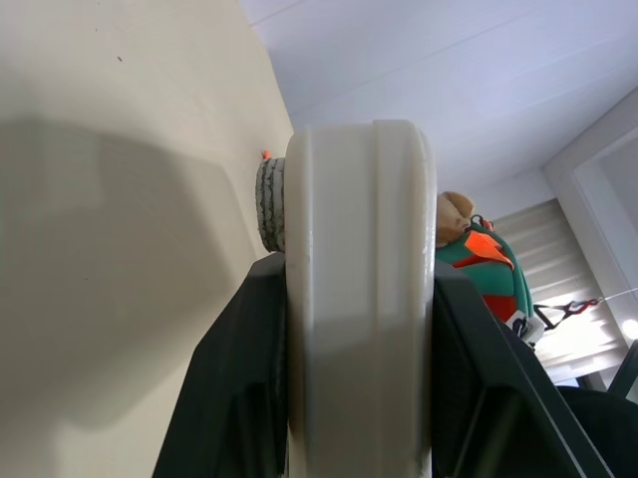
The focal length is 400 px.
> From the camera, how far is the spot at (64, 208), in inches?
4.7 in
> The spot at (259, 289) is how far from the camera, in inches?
2.8 in
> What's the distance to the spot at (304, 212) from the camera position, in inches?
2.7 in
